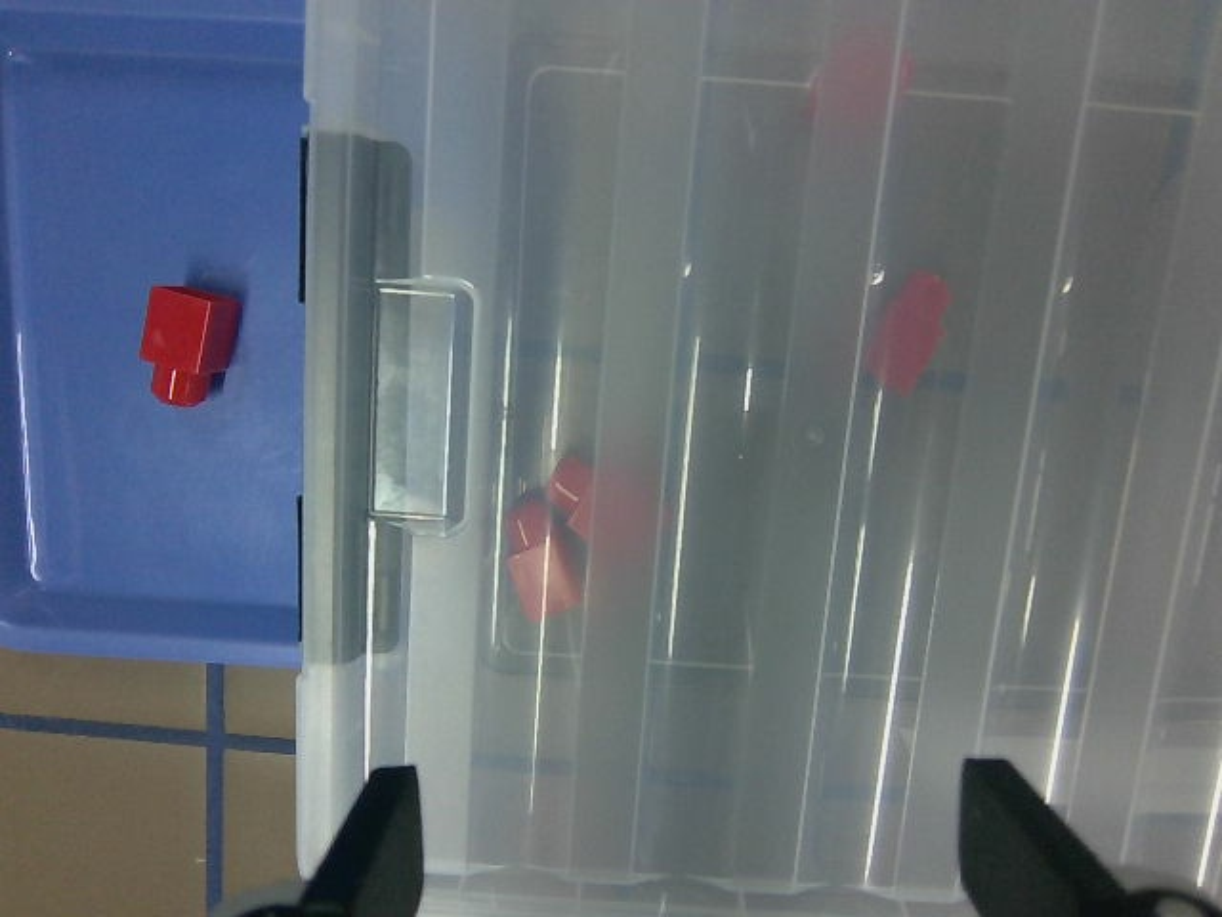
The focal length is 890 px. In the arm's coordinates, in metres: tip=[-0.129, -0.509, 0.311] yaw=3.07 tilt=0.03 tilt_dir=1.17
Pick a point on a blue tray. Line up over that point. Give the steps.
Blue tray: at (155, 115)
Spot straight below the gripper: (649, 488)
Error right in the image ≈ -0.241 m
Error up in the image ≈ 0.194 m
Image right, in the arm's axes = (cos(yaw), sin(yaw)) = (cos(3.07), sin(3.07)) = (-0.997, 0.072)
Image up, in the arm's axes = (-sin(yaw), cos(yaw)) = (-0.072, -0.997)
Move = error right × image right + error up × image up = -0.241 × (-0.997, 0.072) + 0.194 × (-0.072, -0.997) = (0.226, -0.211) m
New position = tip + move = (-0.129, -0.509) + (0.226, -0.211) = (0.097, -0.720) m
Distance to move = √(0.226² + (-0.211)²) = 0.309 m
Lined up before the move (within 0.02 m)? 0.309 ≥ 0.02, so no
